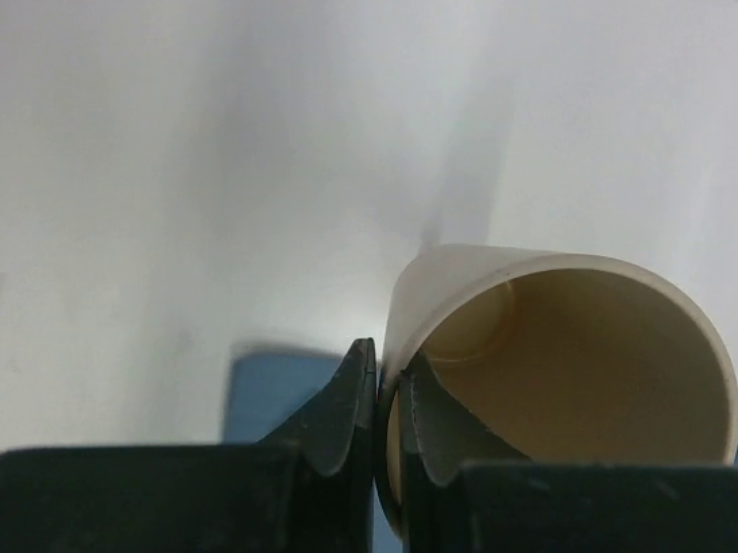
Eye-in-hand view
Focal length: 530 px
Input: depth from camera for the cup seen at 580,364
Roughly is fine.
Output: Around 0.17 meters
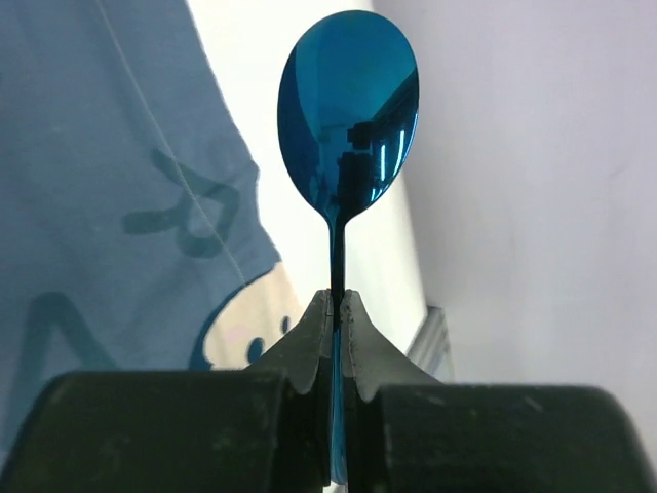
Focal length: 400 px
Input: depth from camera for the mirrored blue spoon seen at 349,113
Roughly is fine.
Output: Around 0.11 meters
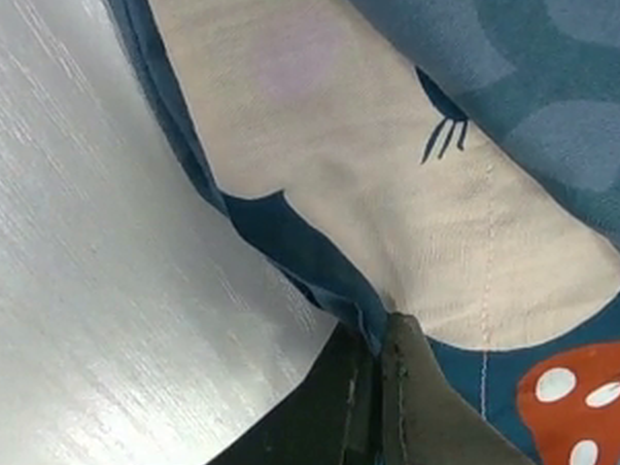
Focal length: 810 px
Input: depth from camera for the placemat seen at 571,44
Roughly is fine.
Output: Around 0.11 meters
